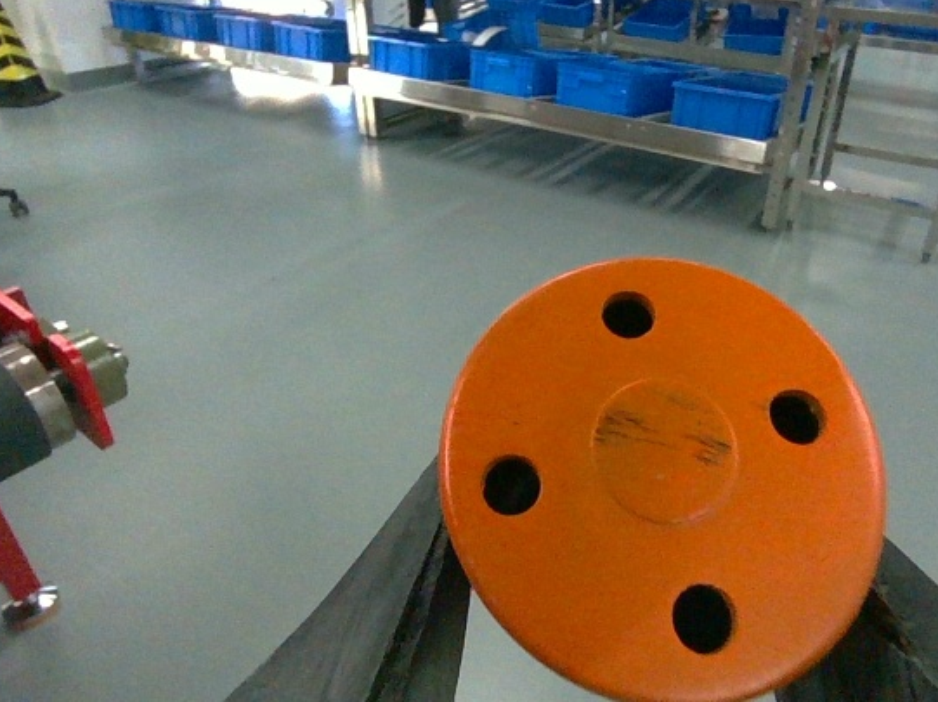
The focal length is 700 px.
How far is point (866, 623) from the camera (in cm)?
6.6
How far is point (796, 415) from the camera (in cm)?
7.1
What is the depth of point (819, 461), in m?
0.067
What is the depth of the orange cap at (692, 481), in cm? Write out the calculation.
True span ≈ 4.2 cm
Endpoints: (442, 481), (883, 481)
Apparent span = 883 - 442 = 441 px
Depth = focal length · true span / apparent span = 700 · 4.2 / 441 = 6.7 cm
